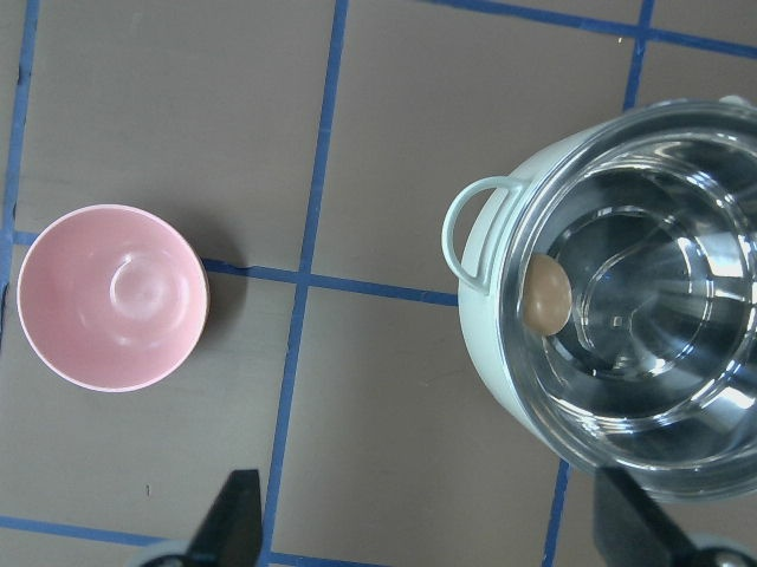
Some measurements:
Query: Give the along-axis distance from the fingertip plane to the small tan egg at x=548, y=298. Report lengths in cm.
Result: 22.2 cm
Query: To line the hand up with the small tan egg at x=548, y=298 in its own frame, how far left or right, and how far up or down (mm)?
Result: right 103 mm; up 25 mm
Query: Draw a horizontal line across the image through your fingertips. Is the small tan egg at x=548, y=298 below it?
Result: no
